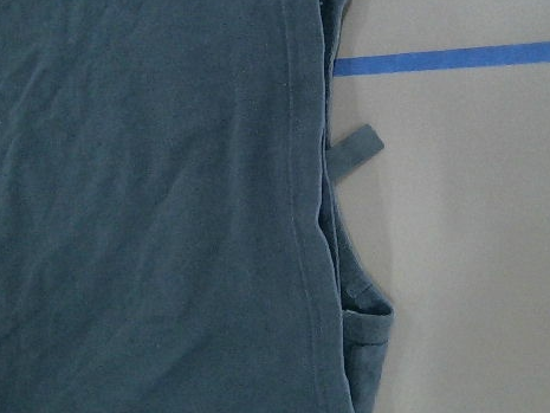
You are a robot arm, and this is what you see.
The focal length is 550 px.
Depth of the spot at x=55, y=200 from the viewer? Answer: ~0.379 m
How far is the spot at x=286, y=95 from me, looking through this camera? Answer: ~0.300 m
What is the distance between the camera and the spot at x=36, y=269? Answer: ~0.390 m
